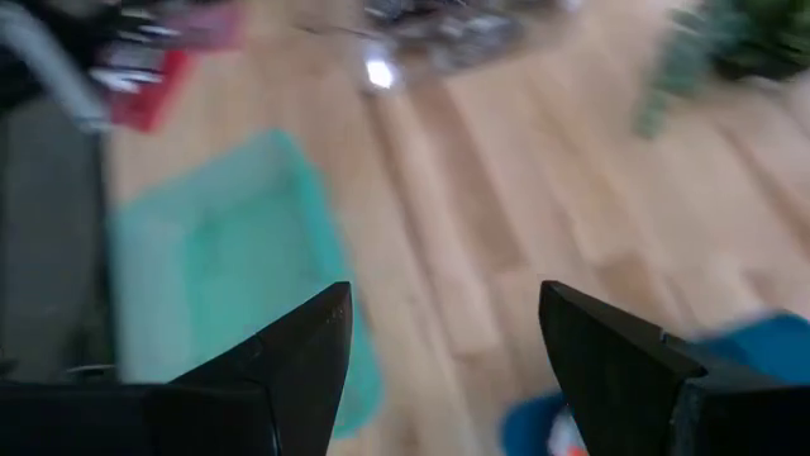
How far is the green tray at <229, 252> displaced sideways from the gripper fingers? (Unit: mm) Digits only. Count left as positive.
197
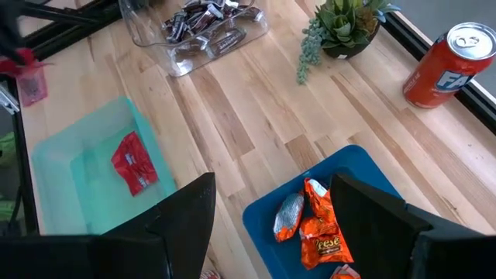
How far is the small green plant at <343, 24> displaced sideways from the gripper fingers? (Unit: mm) Digits only. Use signs: + is left.
-120
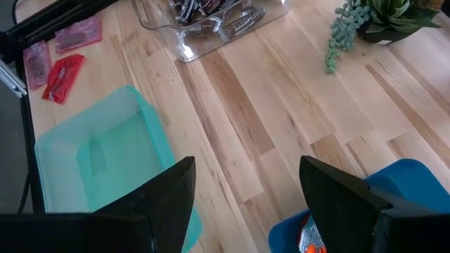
How far is the small green plant at <399, 16> displaced sideways from the gripper fingers? (Unit: mm) Digits only. Positive means left.
-193
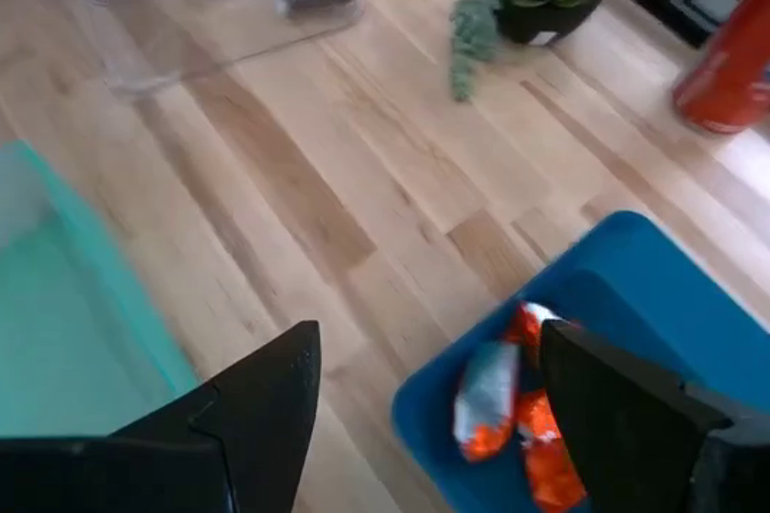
How far is the blue bin at <625, 286> displaced sideways from the gripper fingers? (Unit: mm) Digits only. Count left as positive.
-146
